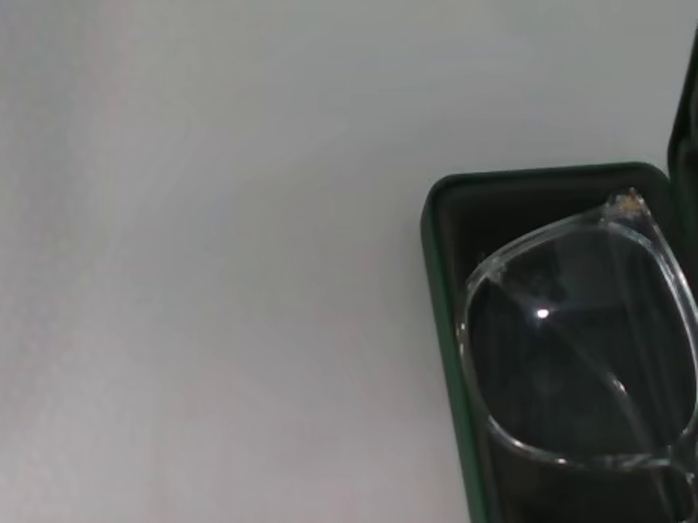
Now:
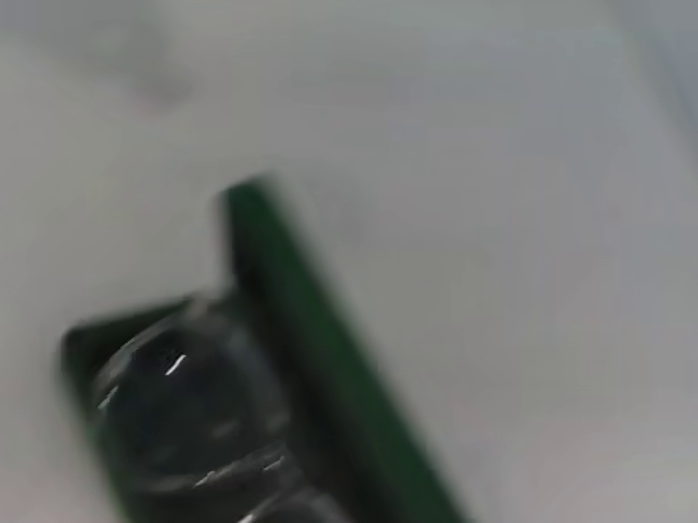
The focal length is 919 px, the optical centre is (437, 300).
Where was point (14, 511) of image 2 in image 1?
[296, 392]
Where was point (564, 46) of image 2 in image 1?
out of view
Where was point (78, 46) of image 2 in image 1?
out of view
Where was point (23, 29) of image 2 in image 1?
out of view
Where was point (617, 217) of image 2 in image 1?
out of view
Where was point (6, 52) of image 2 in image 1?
out of view
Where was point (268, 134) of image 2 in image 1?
out of view
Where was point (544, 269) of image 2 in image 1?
out of view
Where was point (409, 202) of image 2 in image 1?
out of view
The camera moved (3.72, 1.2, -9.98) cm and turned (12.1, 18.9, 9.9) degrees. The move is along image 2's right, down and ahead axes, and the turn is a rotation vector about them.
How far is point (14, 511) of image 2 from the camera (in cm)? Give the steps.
In image 1: (296, 392)
Lens distortion: small
Corrected for the turn = (296, 392) rotated by (-12.1, -18.9, -9.9) degrees = (-19, 676)
Shift in y = 676 − 511 = 165 px
Pixels from centre = 676 − 300 = 376 px
Depth = (focal length × move down − pixels from centre × move ahead) ÷ shift = (919 × 1.2 − 376 × (-9.98)) ÷ 165 = (1102.8 − (-3752.48)) ÷ 165 = 4855.28 ÷ 165 = 29.4 cm
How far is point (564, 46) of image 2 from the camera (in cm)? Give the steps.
In image 1: out of view, so can't triangulate
Estimated depth ≈ 55.4 cm
